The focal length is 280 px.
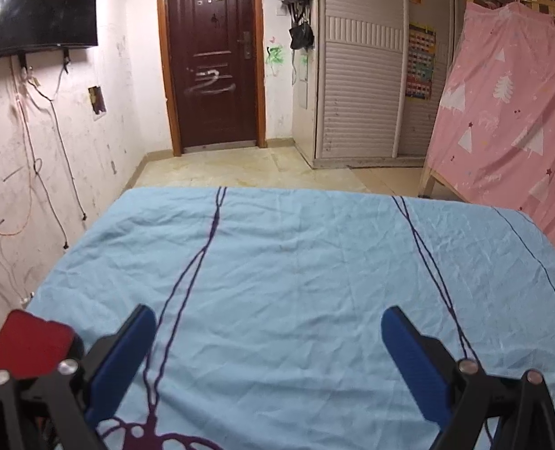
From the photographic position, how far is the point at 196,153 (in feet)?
8.276

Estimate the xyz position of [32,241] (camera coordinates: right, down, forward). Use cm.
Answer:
(-93.5, 5.4, 75.0)

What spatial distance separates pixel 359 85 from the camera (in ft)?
6.058

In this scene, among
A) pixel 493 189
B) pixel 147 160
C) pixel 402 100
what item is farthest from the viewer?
pixel 147 160

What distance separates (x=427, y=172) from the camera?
1.736 metres

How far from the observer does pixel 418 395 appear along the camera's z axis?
72mm

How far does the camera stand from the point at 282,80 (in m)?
2.274

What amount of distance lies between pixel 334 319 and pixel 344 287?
0.105ft

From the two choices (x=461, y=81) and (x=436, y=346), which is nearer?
(x=436, y=346)

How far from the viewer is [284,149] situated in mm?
2570

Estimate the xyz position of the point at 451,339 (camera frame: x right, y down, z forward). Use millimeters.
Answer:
(124, 79, 154)

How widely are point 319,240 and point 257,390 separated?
0.475 ft

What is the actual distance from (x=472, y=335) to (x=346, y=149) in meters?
2.157

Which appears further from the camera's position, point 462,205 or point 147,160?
point 147,160

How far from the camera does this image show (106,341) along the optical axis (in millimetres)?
76

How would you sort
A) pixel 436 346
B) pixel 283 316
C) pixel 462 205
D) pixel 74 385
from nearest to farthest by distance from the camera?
pixel 74 385
pixel 436 346
pixel 283 316
pixel 462 205

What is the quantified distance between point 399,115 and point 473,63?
2.953 ft

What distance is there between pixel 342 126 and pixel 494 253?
1985 millimetres

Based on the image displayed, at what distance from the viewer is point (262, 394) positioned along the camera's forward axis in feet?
0.431

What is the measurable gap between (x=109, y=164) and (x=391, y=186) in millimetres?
2034

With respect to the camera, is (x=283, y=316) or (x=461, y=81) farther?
(x=461, y=81)

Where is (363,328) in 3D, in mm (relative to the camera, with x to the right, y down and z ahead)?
(57, 68, 169)

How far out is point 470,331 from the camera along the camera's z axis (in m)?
0.158
